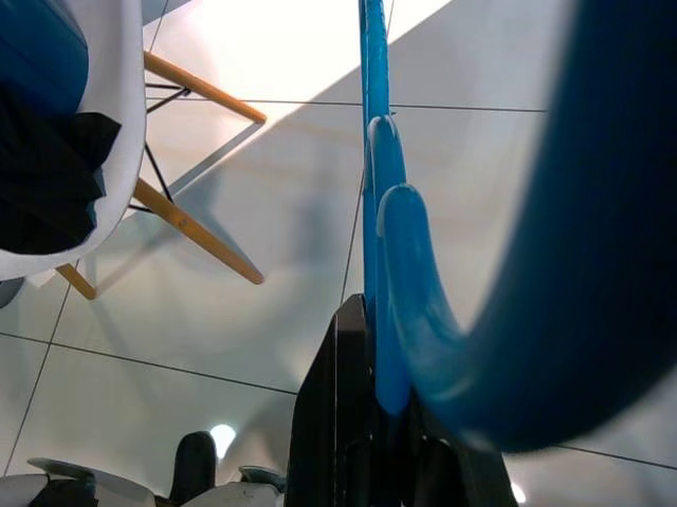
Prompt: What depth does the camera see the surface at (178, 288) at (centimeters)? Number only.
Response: 78.8

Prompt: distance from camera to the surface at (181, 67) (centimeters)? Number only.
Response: 92.6

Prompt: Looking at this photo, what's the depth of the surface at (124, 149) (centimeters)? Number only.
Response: 41.8

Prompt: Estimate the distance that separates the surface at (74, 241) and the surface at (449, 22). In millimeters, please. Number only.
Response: 793

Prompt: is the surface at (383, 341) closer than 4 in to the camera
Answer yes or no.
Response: yes

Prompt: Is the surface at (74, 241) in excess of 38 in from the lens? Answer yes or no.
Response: no

